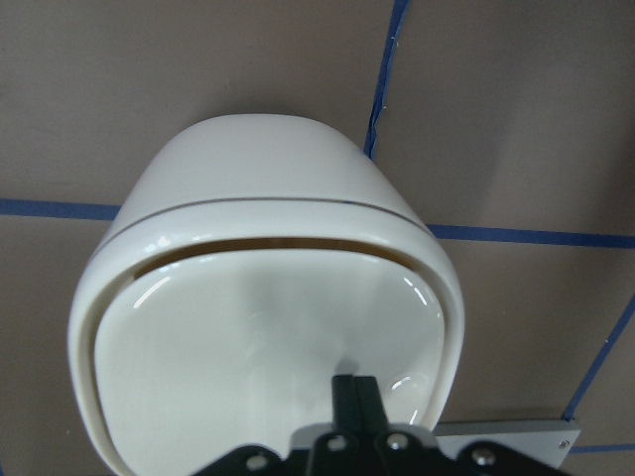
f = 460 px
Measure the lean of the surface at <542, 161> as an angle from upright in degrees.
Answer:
90
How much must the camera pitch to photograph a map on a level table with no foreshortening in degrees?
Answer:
32
